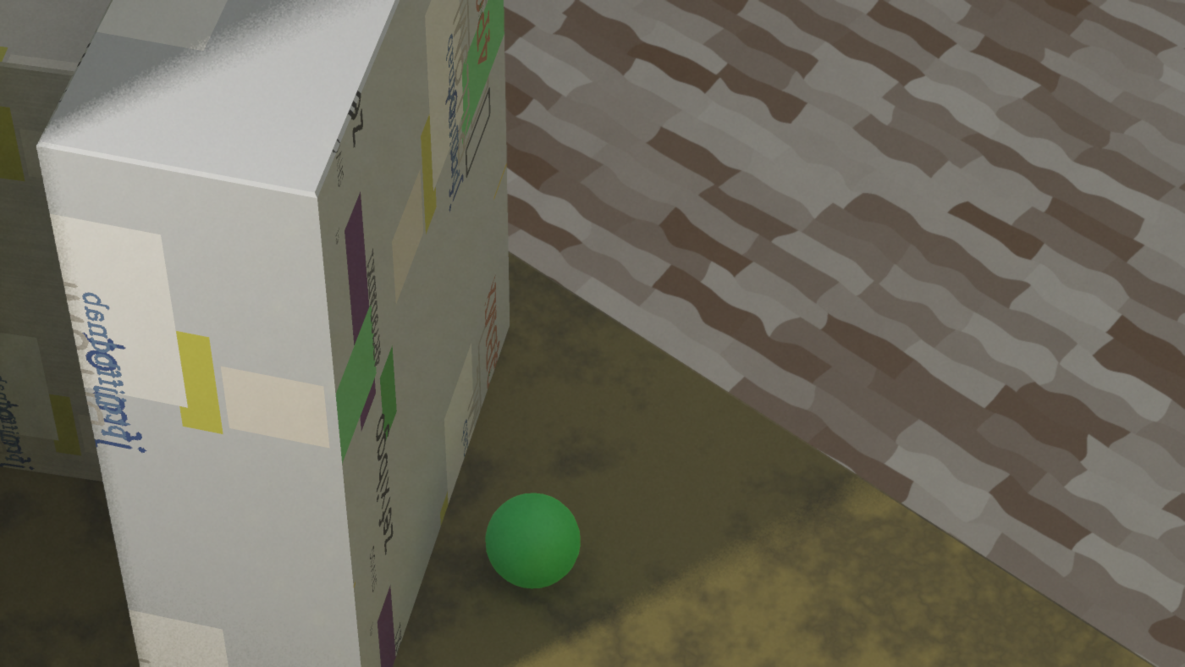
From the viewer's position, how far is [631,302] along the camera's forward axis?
82.80 inches

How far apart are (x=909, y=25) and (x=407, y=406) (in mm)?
1588

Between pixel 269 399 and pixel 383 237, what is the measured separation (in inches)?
1.93

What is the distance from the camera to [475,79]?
0.77 m

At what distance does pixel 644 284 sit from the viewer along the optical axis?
2.11 metres

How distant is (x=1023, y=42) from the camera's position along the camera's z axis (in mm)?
2286

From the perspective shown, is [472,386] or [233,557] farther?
[472,386]

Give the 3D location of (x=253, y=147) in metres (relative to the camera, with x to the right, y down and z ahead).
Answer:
(-0.075, -0.041, 0.634)

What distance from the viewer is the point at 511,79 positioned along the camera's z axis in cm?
225.3

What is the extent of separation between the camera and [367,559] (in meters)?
0.75

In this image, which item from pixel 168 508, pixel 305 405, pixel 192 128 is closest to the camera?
pixel 192 128

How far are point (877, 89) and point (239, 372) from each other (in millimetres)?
1613

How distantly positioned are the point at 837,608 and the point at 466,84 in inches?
7.53

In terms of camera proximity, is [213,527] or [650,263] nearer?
[213,527]

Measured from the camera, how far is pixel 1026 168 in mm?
2195

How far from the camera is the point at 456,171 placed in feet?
2.52

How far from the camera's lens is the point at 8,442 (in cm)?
84.4

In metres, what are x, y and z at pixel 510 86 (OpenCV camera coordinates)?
(-0.064, -0.195, 2.248)

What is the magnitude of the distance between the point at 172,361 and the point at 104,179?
0.06m

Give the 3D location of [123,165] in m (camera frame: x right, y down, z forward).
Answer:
(-0.104, -0.037, 0.632)

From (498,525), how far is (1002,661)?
14.9 centimetres

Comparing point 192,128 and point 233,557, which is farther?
point 233,557

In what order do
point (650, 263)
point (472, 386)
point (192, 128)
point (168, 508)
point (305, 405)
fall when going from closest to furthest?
point (192, 128) → point (305, 405) → point (168, 508) → point (472, 386) → point (650, 263)
